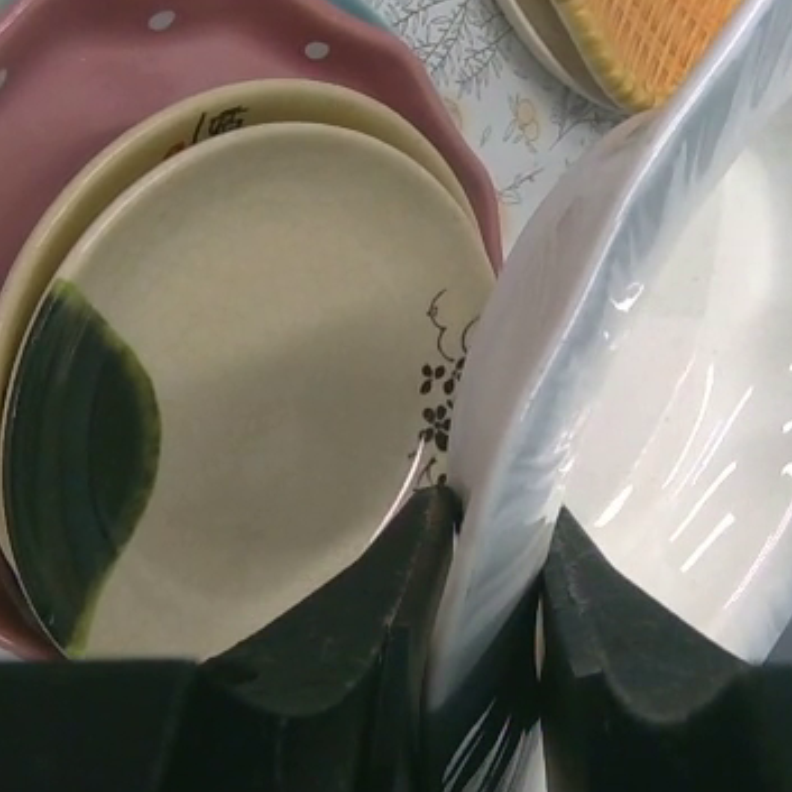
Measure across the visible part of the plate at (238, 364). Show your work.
Physical span ≈ 13.9 cm
Opposite edges: (23, 581), (441, 184)
Apparent span = √((441 − 23)² + (581 − 184)²) = 576 px
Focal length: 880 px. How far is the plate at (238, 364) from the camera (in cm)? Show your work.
Distance from the camera = focal length × physical span / apparent span = 880 × 13.9 / 576 = 21.2 cm
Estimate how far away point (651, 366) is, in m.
0.19
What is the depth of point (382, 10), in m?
0.29
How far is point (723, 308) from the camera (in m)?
0.20
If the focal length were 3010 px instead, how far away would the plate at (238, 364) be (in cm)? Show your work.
Distance from the camera = focal length × physical span / apparent span = 3010 × 13.9 / 576 = 72.6 cm
